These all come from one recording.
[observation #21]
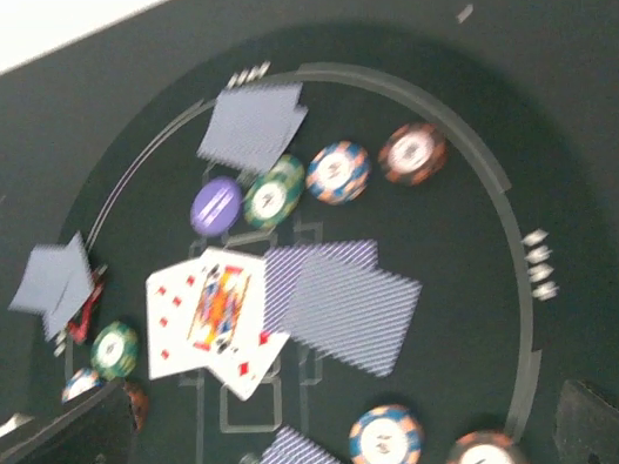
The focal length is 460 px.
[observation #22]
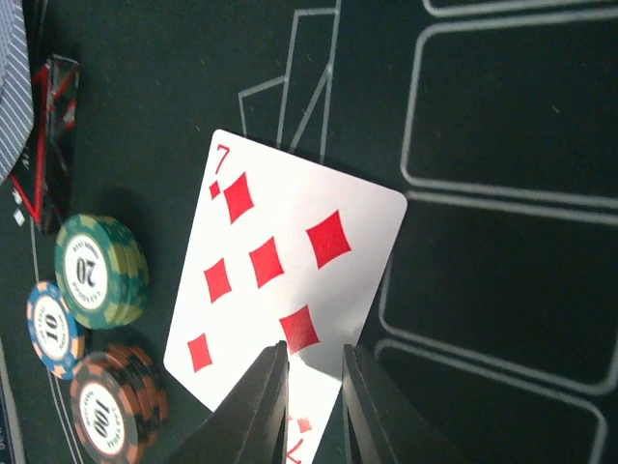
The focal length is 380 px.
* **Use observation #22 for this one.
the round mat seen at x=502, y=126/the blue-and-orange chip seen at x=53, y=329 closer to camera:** round mat
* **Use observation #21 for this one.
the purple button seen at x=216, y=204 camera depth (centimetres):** 38
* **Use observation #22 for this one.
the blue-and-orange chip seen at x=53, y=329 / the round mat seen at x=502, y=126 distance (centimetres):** 18
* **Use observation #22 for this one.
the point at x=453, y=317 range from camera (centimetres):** 8
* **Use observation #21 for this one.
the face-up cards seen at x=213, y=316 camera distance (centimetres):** 35
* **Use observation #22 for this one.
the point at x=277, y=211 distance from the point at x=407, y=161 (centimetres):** 4
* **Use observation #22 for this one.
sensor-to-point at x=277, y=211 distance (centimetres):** 10
